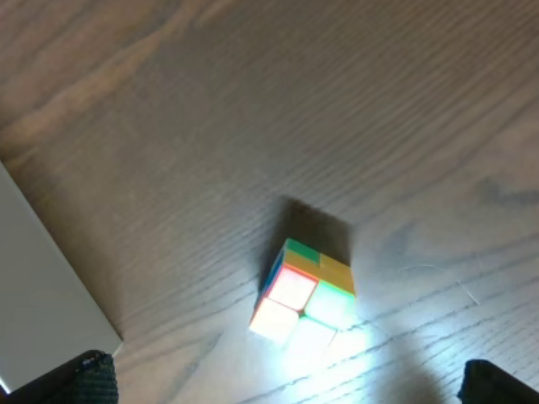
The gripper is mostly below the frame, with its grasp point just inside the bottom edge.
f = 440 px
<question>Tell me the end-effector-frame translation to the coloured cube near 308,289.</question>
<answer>13 millimeters right, 71 millimeters down, 152 millimeters forward.</answer>
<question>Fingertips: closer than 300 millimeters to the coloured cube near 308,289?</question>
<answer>Yes.</answer>
